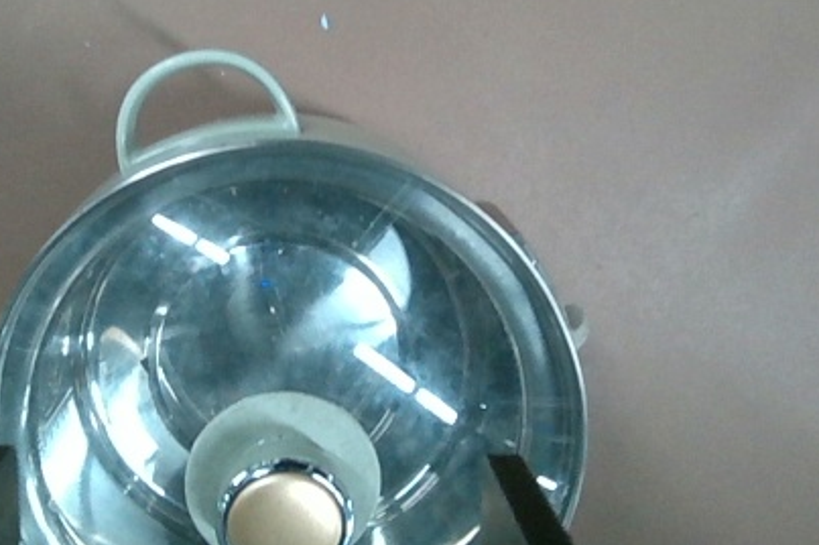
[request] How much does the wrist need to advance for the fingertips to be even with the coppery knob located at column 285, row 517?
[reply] Roughly 8.1 cm.
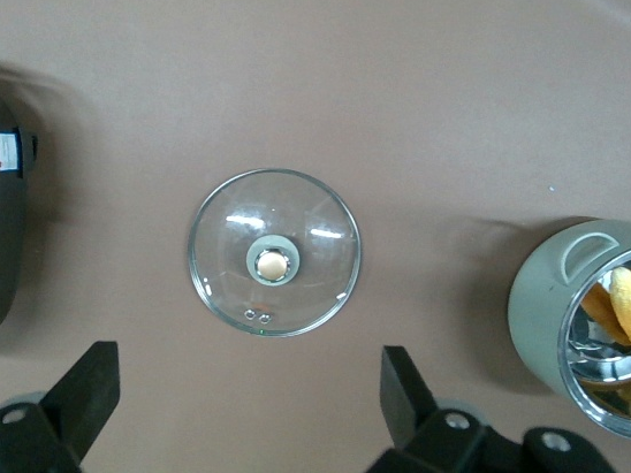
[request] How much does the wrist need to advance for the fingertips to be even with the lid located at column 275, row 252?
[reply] Roughly 40.8 cm.
